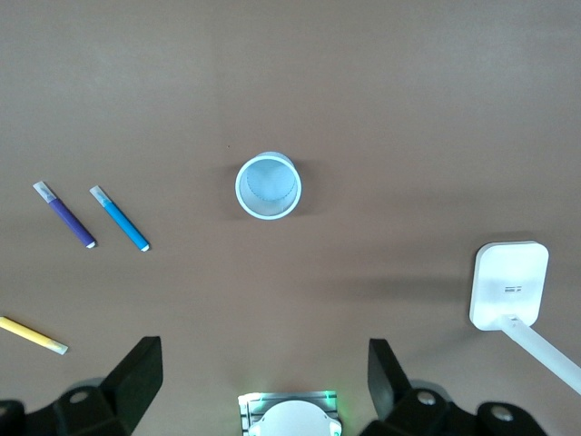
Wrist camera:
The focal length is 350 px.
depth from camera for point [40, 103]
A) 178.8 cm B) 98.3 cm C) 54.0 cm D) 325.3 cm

C

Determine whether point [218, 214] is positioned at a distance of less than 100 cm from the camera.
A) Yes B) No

A

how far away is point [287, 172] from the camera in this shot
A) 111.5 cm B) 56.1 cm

B

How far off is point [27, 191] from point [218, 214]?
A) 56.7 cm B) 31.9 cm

B

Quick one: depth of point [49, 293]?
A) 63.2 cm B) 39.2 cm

A

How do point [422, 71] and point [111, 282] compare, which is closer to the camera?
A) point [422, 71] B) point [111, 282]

A

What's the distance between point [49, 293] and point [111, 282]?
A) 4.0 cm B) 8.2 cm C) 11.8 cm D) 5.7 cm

C

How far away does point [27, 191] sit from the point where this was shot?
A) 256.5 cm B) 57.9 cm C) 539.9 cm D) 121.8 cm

B

